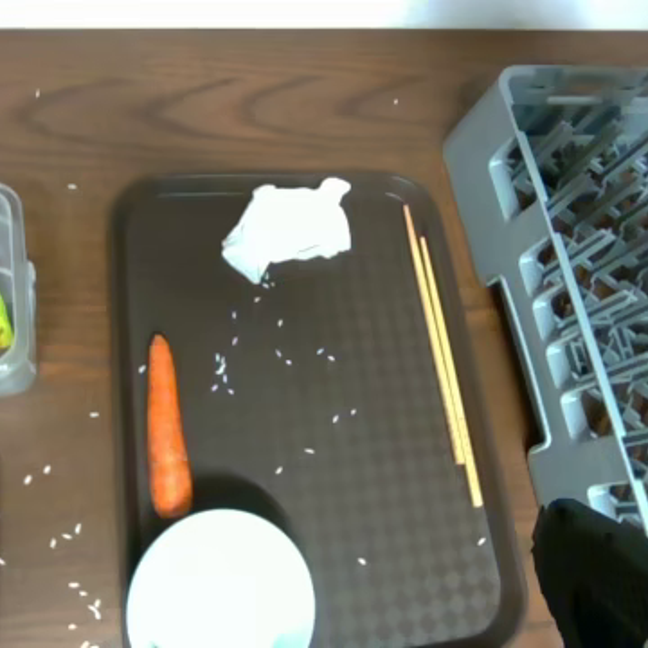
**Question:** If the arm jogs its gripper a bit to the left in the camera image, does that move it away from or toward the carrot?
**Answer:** toward

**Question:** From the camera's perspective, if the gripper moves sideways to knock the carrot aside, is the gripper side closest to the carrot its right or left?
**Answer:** left

